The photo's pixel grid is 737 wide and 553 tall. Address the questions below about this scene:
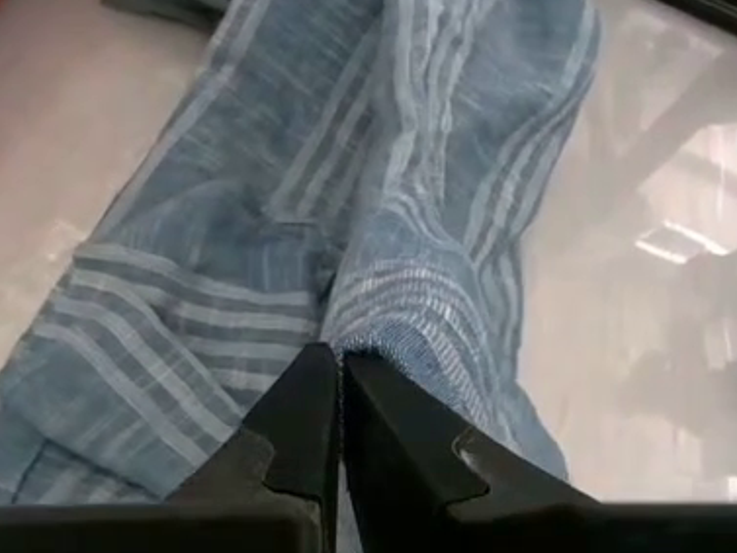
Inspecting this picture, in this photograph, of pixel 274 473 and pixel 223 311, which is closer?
pixel 274 473

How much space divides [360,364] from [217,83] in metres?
0.320

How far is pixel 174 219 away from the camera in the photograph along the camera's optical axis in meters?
0.305

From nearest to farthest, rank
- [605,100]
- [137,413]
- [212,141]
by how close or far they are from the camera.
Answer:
[137,413] → [212,141] → [605,100]

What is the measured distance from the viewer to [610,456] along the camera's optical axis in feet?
1.226

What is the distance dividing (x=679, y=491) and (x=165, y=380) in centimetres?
29.0

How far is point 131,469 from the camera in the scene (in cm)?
25.2

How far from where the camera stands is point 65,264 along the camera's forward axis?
1.029 feet

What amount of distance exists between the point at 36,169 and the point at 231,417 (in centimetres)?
18.8

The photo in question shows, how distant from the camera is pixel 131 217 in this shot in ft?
1.033

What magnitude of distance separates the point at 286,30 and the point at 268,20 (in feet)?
0.040

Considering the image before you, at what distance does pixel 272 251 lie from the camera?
33.5 cm

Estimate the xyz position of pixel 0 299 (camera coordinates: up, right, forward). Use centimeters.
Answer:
(-1.2, -18.2, 29.1)

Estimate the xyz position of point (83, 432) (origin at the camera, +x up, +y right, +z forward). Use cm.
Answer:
(-6.6, -12.1, 25.4)

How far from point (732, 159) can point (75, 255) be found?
54.4 centimetres

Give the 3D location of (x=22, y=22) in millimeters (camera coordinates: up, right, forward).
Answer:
(170, -230, 389)

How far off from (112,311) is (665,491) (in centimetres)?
31.2

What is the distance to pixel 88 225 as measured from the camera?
33.1 cm

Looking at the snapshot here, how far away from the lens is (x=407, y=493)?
6.9cm

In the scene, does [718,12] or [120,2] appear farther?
[718,12]

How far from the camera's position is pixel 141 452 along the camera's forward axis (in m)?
0.256

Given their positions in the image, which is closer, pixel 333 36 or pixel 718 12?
pixel 333 36

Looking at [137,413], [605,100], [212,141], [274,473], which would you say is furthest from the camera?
[605,100]
